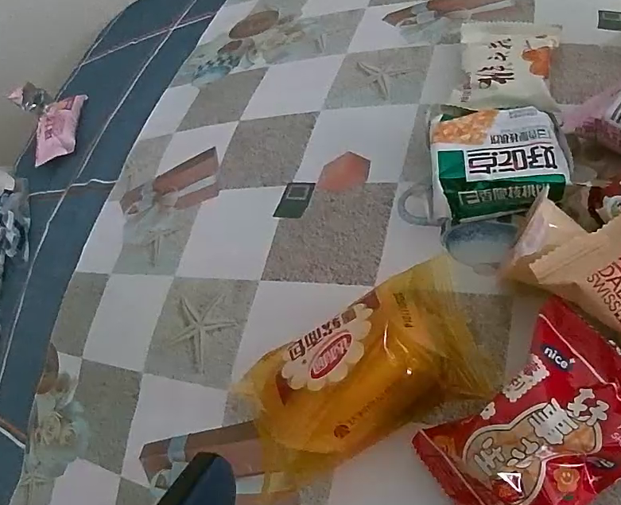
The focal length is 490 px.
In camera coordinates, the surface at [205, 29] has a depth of 465 mm.
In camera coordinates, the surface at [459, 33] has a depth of 304 mm.
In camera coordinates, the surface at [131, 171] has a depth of 380 mm.
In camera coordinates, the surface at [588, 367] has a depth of 143 mm.
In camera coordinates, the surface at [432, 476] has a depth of 175 mm.
